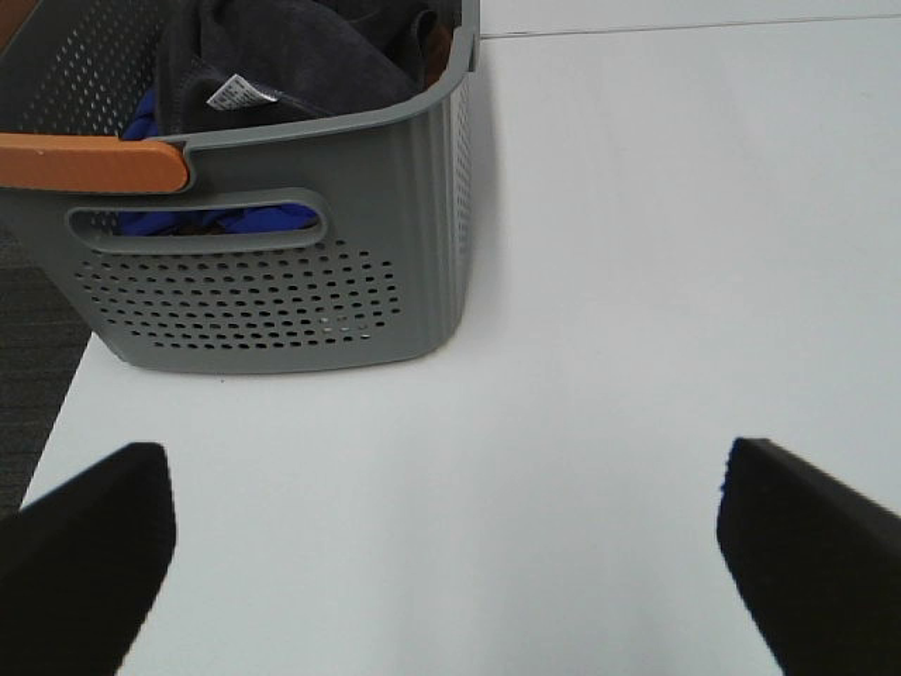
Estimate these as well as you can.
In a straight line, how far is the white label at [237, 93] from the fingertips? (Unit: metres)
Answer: The Euclidean distance from the gripper fingertips to the white label at [237, 93] is 0.363 m.
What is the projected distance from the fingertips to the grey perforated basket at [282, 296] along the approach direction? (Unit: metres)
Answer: The along-axis distance from the fingertips to the grey perforated basket at [282, 296] works out to 0.252 m.
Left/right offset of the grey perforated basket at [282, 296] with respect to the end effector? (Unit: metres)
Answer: The side-to-side move that centers the gripper on the grey perforated basket at [282, 296] is 0.086 m left.
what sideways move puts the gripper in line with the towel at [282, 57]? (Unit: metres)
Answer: The off-center distance of the towel at [282, 57] from the gripper centerline is 0.109 m left.
